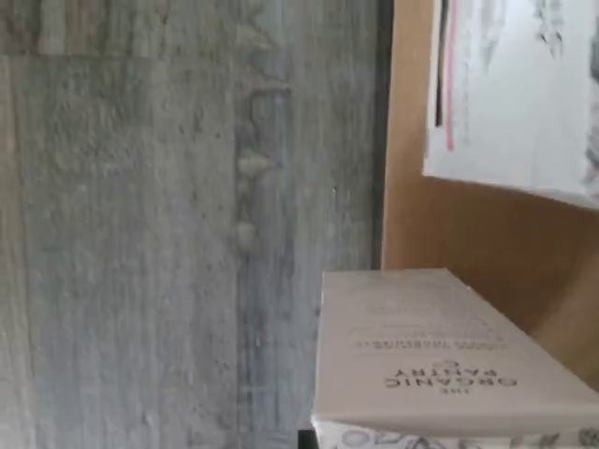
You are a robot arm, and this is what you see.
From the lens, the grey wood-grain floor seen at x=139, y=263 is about 38.9 centimeters away.
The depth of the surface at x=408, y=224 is 32.1 centimeters.
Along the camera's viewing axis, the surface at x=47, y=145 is 37.6 centimeters out.
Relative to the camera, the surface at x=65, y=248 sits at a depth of 38.6 centimeters.
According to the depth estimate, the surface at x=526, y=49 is 16.8 centimeters from the camera.
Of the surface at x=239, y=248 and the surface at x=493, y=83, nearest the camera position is the surface at x=493, y=83.
